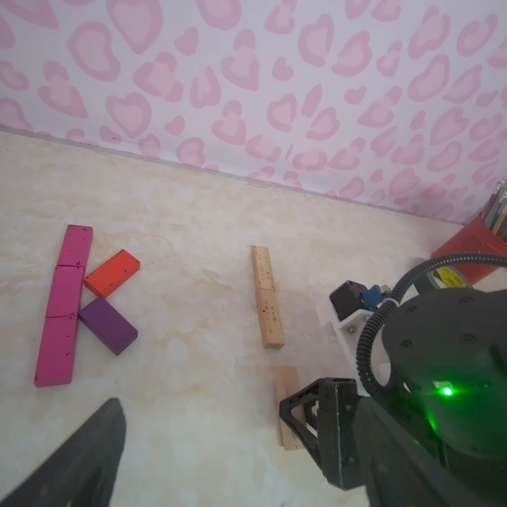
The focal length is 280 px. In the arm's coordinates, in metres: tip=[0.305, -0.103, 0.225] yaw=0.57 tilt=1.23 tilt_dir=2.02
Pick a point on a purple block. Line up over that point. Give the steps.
Purple block: pixel (107, 324)
Going straight down, the gripper lands at: (162, 486)
Offset right in the picture: about -0.082 m
Offset up in the picture: about 0.126 m
Picture right, in the arm's axes = (cos(yaw), sin(yaw)) = (cos(0.57), sin(0.57)) = (0.842, 0.540)
Picture up, in the arm's axes = (-sin(yaw), cos(yaw)) = (-0.540, 0.842)
Move = offset right * picture right + offset up * picture up = -0.082 * (0.842, 0.540) + 0.126 * (-0.540, 0.842) = (-0.137, 0.062) m
Goal = tip + move = (0.305, -0.103) + (-0.137, 0.062) = (0.168, -0.041) m
Distance to move = sqrt((-0.137)^2 + 0.062^2) = 0.150 m
Lined up already (within 0.02 m)? 0.150 >= 0.02, so no
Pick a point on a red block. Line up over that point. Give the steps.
Red block: pixel (112, 271)
Going straight down, the gripper lands at: (162, 486)
Offset right in the picture: about -0.096 m
Offset up in the picture: about 0.189 m
Picture right, in the arm's axes = (cos(yaw), sin(yaw)) = (cos(0.57), sin(0.57)) = (0.842, 0.540)
Picture up, in the arm's axes = (-sin(yaw), cos(yaw)) = (-0.540, 0.842)
Move = offset right * picture right + offset up * picture up = -0.096 * (0.842, 0.540) + 0.189 * (-0.540, 0.842) = (-0.183, 0.107) m
Goal = tip + move = (0.305, -0.103) + (-0.183, 0.107) = (0.122, 0.004) m
Distance to move = sqrt((-0.183)^2 + 0.107^2) = 0.212 m
Lined up already (within 0.02 m)? 0.212 >= 0.02, so no
